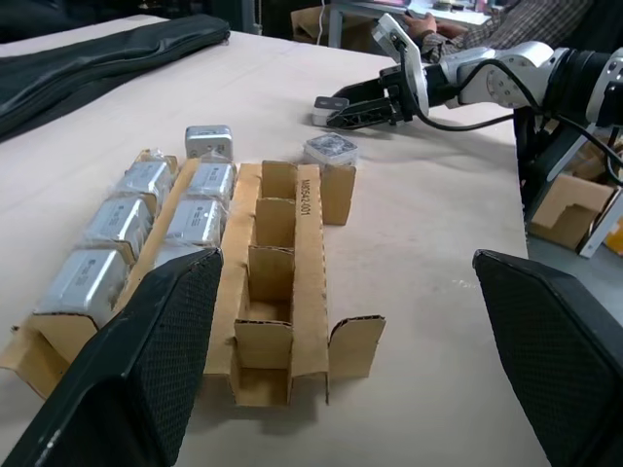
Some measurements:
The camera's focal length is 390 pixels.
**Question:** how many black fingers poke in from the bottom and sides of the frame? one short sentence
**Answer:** There are two black fingers.

**Question:** how far away is the point at (x=513, y=221) from the camera in this shot
**Answer:** 32 centimeters

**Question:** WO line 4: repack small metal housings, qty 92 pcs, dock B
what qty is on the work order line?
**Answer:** 92 pcs

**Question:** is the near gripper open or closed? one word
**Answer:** Open

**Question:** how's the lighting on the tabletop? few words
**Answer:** Bright and fairly even

**Question:** Does the gap between the lens and the cardboard divider tray at (x=291, y=254) exceed 33 centimeters?
**Answer:** no

**Question:** Can you tell how far the point at (x=274, y=398) is from the camera?
**Answer:** 18 centimeters

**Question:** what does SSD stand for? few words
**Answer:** Solid-state drive

